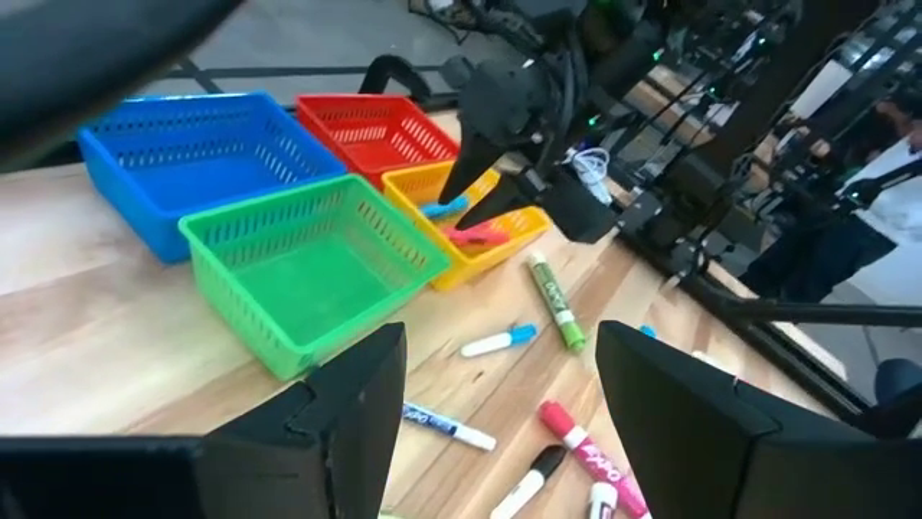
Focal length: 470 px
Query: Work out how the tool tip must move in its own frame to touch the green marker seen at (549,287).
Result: right 3.0 in; down 5.2 in; forward 13.7 in
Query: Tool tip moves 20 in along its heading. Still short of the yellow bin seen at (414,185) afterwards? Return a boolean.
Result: false
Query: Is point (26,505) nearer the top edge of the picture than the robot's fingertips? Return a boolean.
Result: false
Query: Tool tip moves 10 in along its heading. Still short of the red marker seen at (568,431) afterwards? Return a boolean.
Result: false
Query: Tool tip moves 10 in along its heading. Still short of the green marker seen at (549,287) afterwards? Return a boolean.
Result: true
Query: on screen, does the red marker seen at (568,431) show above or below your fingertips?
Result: below
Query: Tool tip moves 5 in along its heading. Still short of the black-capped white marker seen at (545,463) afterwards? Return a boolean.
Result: true
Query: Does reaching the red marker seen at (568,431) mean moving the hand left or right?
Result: right
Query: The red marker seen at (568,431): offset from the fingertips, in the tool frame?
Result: right 2.7 in; down 7.4 in; forward 7.7 in
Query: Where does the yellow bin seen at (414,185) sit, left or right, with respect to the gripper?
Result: left
